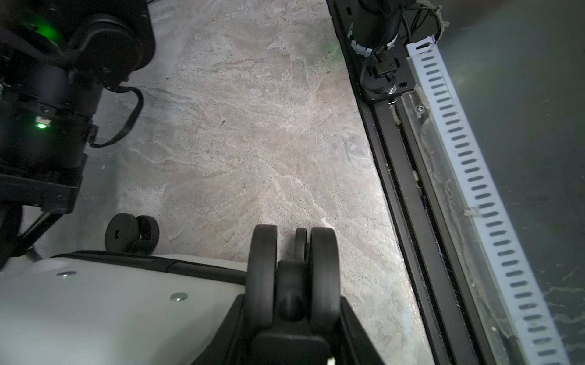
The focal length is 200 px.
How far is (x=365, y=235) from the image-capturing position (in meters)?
0.276

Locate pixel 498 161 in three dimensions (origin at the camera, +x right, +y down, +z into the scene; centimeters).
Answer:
(26.4, -2.8, 25.9)

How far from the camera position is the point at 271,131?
0.326m

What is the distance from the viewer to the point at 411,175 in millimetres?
277

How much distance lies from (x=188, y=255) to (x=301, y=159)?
0.218 metres

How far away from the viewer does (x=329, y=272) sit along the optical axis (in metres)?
0.077

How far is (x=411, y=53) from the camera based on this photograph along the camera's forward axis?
303 mm

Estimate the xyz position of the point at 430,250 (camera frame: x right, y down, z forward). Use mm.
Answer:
(179, 77, 258)

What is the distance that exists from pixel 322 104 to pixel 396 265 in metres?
0.237

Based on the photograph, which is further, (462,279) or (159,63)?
(159,63)

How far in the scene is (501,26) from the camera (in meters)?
0.288

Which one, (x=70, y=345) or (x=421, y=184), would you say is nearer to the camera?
(x=70, y=345)

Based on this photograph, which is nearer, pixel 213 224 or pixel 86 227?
pixel 213 224

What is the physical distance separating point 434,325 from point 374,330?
6.9cm

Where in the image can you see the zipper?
[178, 265]

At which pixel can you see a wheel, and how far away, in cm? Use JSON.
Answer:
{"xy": [292, 262], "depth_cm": 9.0}

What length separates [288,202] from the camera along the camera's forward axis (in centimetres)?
30.1

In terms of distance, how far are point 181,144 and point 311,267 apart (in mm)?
344

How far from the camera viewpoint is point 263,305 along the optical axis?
0.072 metres
